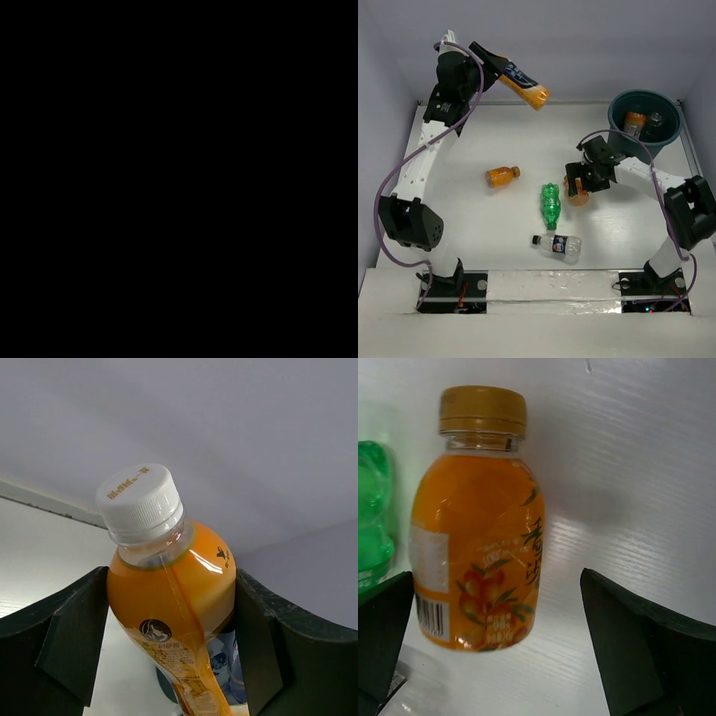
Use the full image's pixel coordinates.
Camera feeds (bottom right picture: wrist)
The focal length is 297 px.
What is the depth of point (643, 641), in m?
0.082
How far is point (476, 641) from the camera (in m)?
0.132
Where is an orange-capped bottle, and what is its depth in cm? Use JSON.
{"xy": [480, 521], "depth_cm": 12.2}
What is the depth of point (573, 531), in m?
0.173
